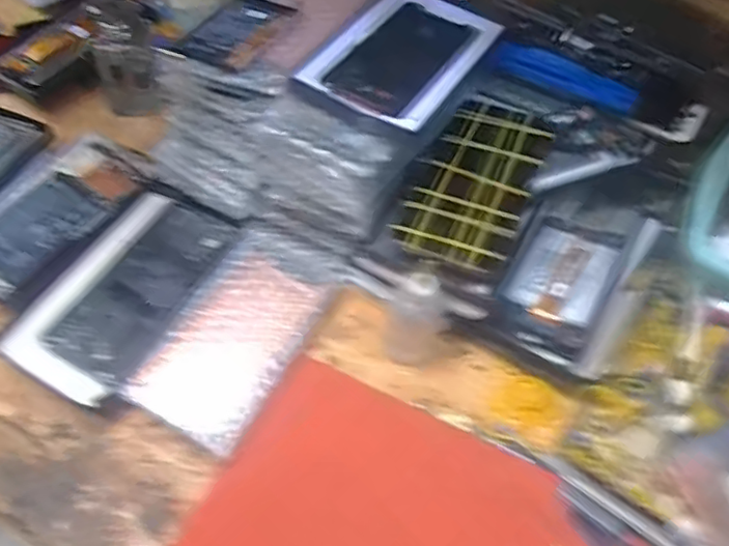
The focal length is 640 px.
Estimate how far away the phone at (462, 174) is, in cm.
47.7
